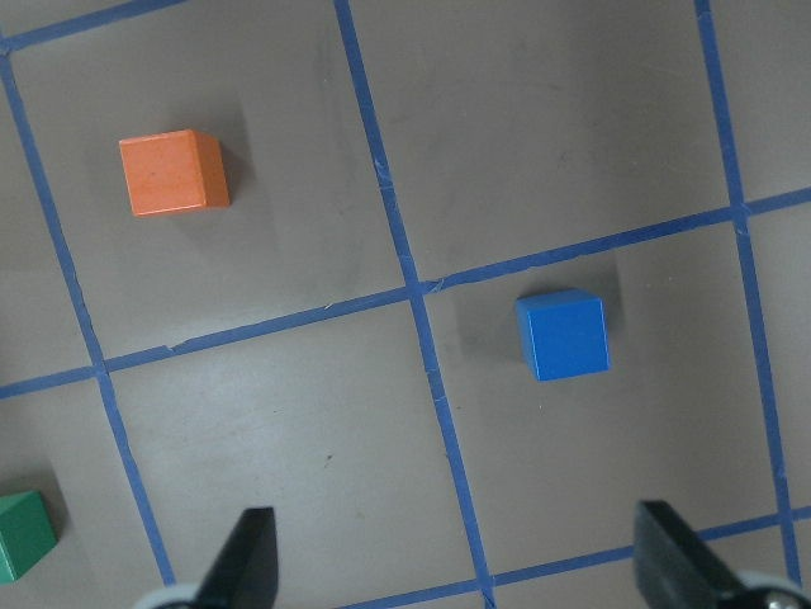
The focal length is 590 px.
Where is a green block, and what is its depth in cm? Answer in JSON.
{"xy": [27, 533], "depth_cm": 44.1}
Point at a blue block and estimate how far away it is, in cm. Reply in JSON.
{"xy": [561, 324], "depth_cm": 38.2}
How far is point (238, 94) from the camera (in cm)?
41.4
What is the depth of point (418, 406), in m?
0.445
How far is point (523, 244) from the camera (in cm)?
42.5
